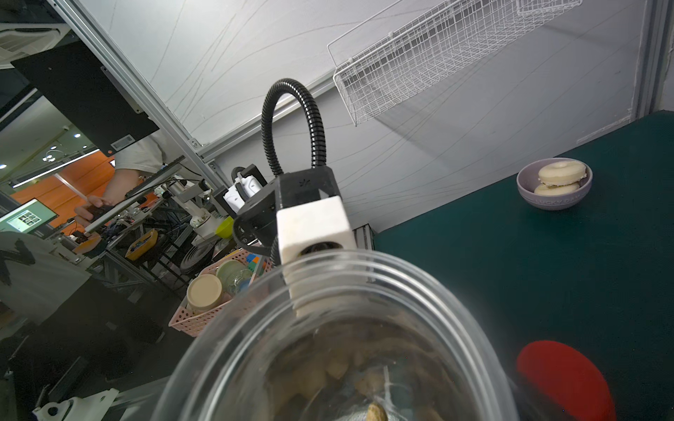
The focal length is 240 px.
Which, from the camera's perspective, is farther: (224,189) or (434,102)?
(434,102)

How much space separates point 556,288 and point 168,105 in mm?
864

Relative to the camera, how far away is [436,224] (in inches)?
24.20

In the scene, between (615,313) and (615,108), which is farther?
(615,108)

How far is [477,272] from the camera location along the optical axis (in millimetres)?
471

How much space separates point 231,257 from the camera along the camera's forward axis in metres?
0.790

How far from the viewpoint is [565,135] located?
0.613 metres

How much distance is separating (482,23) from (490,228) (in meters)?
0.403

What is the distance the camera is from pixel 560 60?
53.3 cm

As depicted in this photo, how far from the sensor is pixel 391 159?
648mm

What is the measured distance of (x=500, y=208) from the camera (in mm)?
561

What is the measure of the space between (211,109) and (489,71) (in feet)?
2.161

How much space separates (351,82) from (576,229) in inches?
20.62

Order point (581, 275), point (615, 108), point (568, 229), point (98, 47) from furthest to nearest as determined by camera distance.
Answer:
point (615, 108)
point (98, 47)
point (568, 229)
point (581, 275)

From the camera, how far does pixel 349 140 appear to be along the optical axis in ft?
2.042

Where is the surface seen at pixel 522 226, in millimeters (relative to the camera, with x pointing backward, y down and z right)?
(-501, 44, 374)

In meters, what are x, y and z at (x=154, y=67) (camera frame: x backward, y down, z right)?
(-0.521, -0.284, -0.422)

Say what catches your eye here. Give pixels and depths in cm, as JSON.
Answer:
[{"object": "red lid", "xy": [566, 380], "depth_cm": 21.7}]
